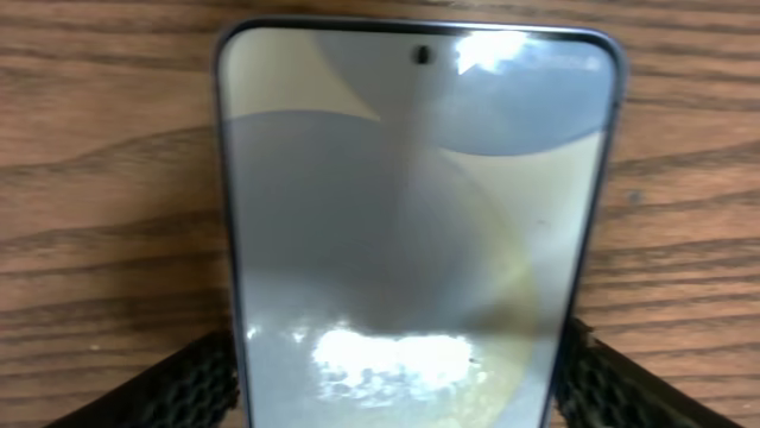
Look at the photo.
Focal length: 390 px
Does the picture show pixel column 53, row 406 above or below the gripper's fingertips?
Below.
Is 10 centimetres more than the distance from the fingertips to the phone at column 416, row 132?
Yep.
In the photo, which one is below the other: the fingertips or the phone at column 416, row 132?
The fingertips.
